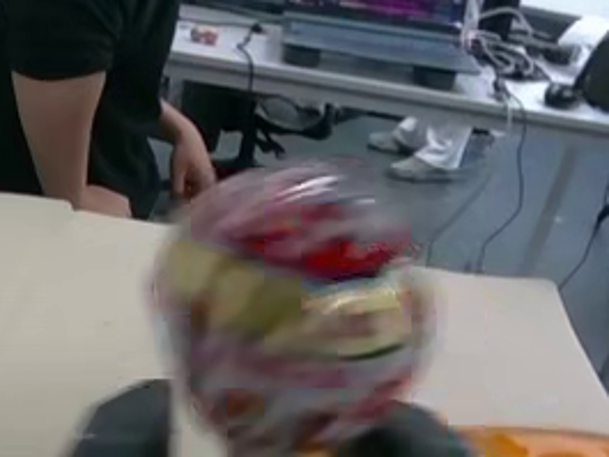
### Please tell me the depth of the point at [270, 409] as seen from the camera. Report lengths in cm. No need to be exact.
Somewhere near 8 centimeters.

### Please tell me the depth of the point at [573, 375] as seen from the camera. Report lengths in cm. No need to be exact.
Somewhere near 68 centimeters.

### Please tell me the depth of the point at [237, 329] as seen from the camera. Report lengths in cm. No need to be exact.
Somewhere near 8 centimeters.

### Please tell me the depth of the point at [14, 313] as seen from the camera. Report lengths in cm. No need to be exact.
Somewhere near 60 centimeters.

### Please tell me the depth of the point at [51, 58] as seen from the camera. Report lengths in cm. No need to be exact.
Somewhere near 96 centimeters.

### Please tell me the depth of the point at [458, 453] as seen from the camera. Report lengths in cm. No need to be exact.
Somewhere near 8 centimeters.

